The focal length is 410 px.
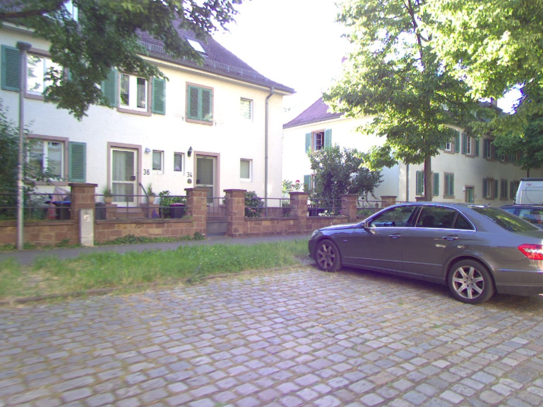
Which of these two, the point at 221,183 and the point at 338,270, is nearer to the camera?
the point at 338,270

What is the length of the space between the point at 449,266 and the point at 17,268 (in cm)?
715

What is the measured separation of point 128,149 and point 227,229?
5186mm

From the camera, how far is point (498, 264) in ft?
18.8

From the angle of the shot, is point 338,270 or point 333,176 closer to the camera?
point 338,270

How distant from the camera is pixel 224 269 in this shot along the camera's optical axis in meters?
7.54

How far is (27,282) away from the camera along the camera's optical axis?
630cm

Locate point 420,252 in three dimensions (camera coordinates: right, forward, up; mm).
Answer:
(2443, 6637, -772)

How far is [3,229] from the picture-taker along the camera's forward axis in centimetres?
969

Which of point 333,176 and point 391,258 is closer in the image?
point 391,258

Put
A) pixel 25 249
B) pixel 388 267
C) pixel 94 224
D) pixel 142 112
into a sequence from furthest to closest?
pixel 142 112
pixel 94 224
pixel 25 249
pixel 388 267

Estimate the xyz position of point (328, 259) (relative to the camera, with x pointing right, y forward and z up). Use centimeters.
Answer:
(114, 815, -108)

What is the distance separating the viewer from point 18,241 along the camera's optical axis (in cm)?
970

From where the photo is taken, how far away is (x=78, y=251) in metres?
9.46

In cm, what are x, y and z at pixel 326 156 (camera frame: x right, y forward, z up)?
(296, 2176, 241)

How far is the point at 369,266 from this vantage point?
24.7 feet

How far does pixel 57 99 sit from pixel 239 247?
5.09 meters

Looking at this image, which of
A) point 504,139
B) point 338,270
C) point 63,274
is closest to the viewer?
point 63,274

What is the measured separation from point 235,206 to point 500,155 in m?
24.9

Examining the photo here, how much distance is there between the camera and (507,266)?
222 inches

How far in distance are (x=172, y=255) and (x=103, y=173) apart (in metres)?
7.98

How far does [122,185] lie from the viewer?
15.6m

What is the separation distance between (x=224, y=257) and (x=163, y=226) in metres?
4.89
